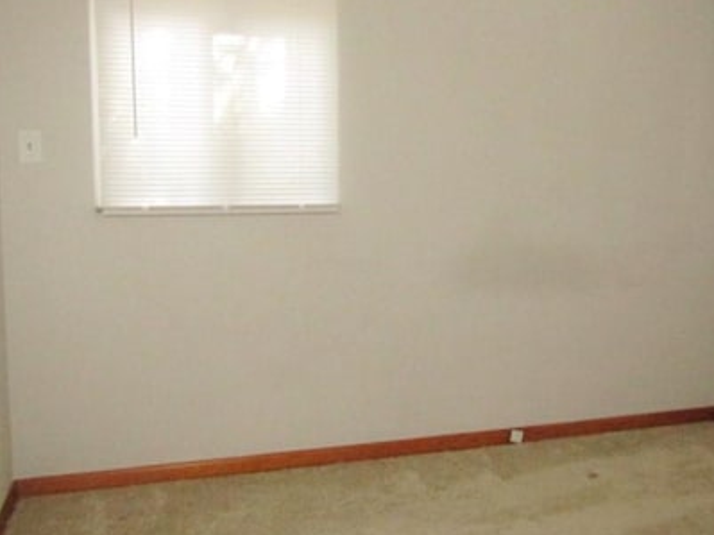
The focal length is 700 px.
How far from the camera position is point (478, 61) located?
120 inches

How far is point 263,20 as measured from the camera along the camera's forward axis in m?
2.87

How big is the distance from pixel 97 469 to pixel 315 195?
1.43 meters

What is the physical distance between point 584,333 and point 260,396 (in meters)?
1.56

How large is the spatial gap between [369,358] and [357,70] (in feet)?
4.16

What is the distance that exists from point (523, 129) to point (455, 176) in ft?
1.29

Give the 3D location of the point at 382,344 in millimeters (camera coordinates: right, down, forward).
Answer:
(119, 343, 3176)

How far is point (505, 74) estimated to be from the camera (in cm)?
309

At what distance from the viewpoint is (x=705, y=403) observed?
3.55m

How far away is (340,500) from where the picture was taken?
2870 millimetres

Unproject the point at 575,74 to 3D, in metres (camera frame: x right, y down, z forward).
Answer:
(1.02, -0.91, 3.15)

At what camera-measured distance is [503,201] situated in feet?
10.4

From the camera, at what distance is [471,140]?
311cm

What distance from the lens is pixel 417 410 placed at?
326 cm

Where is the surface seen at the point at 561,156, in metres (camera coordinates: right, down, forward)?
(0.96, -0.52, 3.20)

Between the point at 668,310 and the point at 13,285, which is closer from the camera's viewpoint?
the point at 13,285

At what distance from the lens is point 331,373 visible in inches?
124

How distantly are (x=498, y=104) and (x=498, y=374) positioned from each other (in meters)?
1.27

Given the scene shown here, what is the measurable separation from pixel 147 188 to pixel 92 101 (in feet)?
1.28
